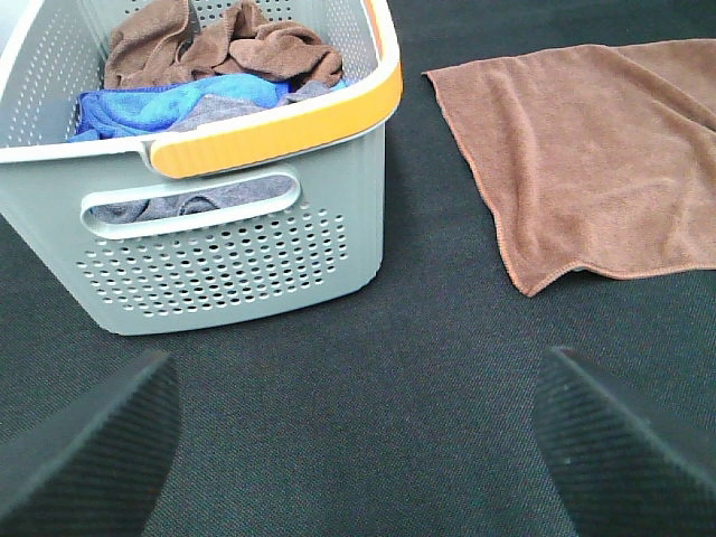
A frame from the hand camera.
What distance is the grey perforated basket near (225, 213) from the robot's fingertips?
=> 0.230 m
